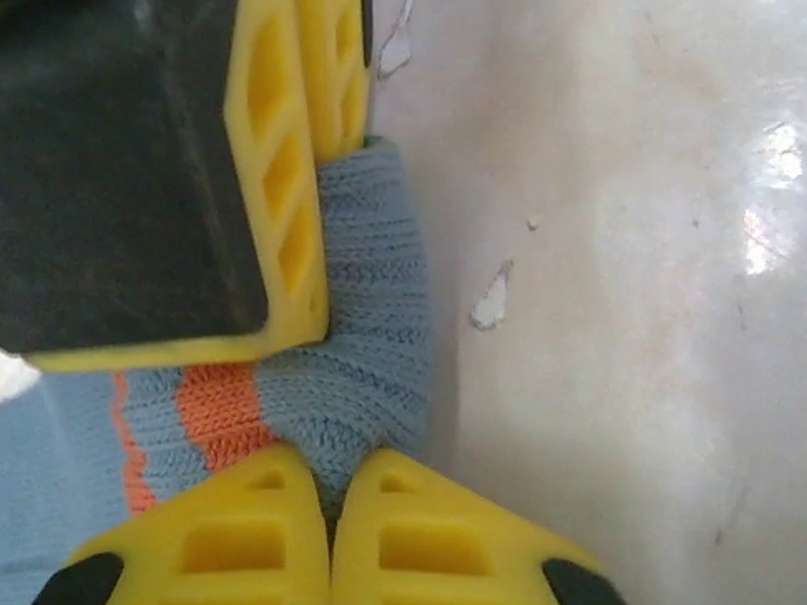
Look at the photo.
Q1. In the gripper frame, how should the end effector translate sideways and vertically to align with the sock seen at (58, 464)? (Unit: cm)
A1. left: 6 cm, down: 3 cm

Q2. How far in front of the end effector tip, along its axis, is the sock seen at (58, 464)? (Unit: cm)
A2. around 3 cm

